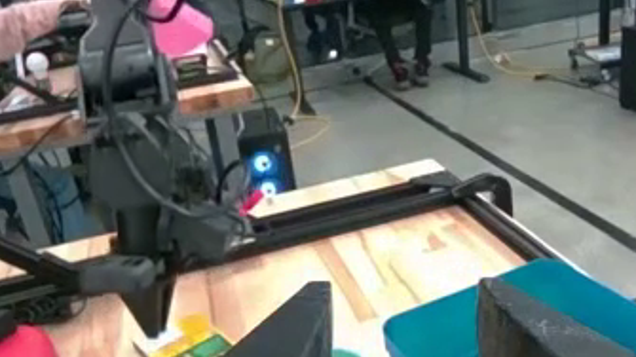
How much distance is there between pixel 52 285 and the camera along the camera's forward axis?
29.99 inches

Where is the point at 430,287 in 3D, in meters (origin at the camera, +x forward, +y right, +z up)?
(0.665, 0.122, -0.119)

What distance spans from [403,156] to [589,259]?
1409 mm

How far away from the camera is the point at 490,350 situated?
0.107 meters

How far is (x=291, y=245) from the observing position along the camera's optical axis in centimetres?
80.6

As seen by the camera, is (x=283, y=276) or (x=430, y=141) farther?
(x=430, y=141)

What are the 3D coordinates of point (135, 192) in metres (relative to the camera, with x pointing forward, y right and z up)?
(0.502, -0.144, -0.012)

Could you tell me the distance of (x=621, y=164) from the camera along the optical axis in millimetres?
2942

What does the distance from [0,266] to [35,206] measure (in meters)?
0.906

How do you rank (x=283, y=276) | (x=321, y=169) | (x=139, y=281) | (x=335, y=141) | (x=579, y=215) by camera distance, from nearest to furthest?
(x=139, y=281) < (x=283, y=276) < (x=579, y=215) < (x=321, y=169) < (x=335, y=141)

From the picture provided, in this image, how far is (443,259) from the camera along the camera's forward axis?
717 millimetres

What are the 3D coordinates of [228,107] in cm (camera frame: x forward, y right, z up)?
(177.3, -24.7, 19.8)

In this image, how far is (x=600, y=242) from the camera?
7.564 ft

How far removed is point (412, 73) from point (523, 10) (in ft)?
3.752

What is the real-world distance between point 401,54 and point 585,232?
295.7 cm

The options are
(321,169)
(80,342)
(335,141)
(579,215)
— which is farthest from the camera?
(335,141)

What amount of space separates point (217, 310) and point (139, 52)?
292 millimetres

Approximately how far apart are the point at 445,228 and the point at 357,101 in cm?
391.2

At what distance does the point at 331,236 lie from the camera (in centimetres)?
81.5

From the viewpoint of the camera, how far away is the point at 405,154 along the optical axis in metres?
3.484

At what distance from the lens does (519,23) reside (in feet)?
16.987

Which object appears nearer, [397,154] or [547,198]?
[547,198]

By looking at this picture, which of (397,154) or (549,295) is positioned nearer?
(549,295)
